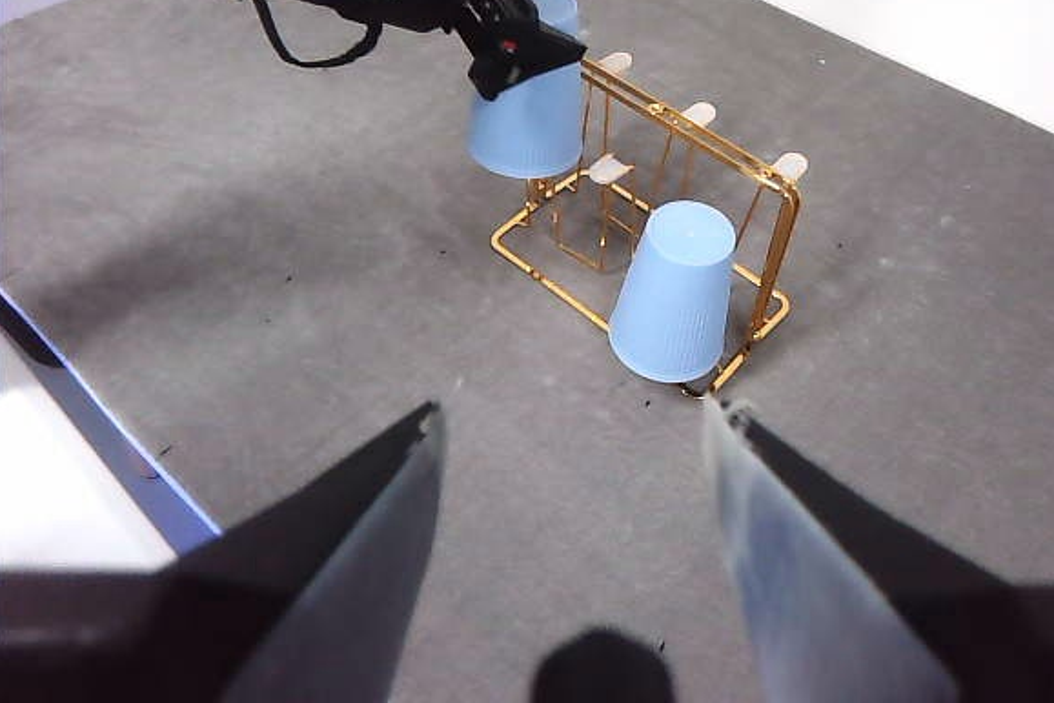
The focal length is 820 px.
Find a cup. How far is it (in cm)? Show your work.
Location: (668, 321)
Edges: (661, 381), (681, 200)
Size in pixels = √((681 − 661)² + (381 − 200)²) = 182 px
Real size ≈ 12.6 cm
Depth = focal length × real size ÷ size in pixels = 820 × 12.6 ÷ 182 = 56.8 cm
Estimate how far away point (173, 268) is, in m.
0.639
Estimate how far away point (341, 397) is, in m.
0.577
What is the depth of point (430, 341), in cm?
61.3
